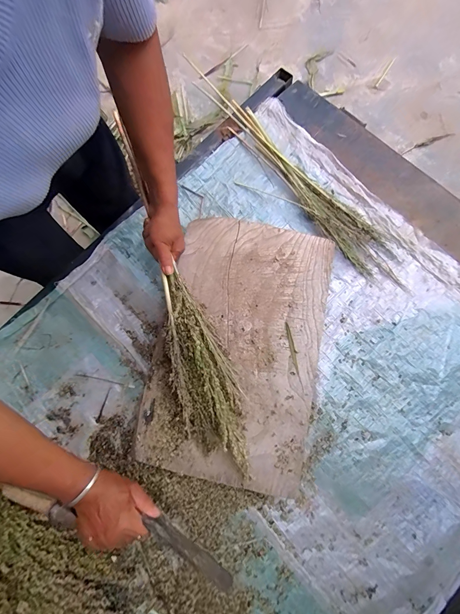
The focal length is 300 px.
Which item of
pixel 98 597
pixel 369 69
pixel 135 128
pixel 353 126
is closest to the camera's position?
pixel 135 128

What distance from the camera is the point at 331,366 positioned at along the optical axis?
59.4 cm

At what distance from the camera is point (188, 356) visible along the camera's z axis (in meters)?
0.498

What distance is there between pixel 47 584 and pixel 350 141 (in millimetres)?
1007

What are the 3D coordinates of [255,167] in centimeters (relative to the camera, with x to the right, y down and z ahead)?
(5.9, -31.6, 67.4)

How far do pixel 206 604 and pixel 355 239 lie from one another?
740mm

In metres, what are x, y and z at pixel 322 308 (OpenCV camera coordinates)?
(0.179, 0.004, 0.567)

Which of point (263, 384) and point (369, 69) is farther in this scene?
point (369, 69)

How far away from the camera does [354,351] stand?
602 mm

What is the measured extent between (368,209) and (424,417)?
44.7 centimetres

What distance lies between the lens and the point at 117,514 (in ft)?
1.284

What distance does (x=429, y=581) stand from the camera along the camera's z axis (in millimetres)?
506

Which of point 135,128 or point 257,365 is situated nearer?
point 135,128

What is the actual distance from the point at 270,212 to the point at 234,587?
2.379 ft

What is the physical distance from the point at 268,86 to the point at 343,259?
48.9 centimetres

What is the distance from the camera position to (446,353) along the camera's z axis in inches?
23.15

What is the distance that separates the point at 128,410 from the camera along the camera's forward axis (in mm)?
583

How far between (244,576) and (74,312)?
0.586m

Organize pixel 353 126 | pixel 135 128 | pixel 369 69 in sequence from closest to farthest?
pixel 135 128
pixel 353 126
pixel 369 69

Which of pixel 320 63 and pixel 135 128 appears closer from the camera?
pixel 135 128

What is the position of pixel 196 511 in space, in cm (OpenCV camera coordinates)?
(-6.0, 37.4, 54.0)

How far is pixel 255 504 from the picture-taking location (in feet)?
1.789

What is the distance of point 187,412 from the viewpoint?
0.496 metres
